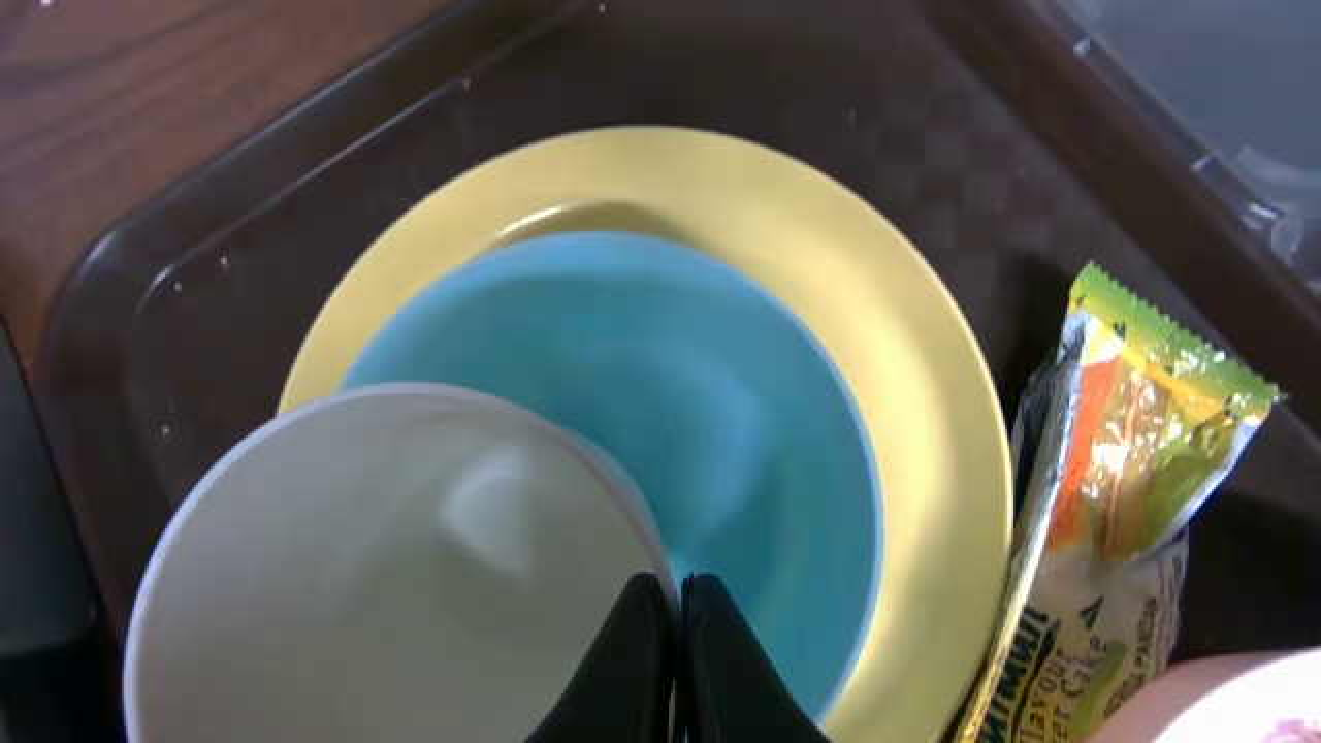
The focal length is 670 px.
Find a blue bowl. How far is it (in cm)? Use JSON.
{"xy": [599, 327], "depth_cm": 15.8}
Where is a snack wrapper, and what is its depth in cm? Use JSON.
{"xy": [1144, 409], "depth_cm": 15.8}
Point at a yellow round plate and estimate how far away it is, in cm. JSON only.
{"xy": [682, 184], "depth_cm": 18.4}
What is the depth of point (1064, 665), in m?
0.15
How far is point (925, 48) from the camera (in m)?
0.20
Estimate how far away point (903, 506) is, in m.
0.17
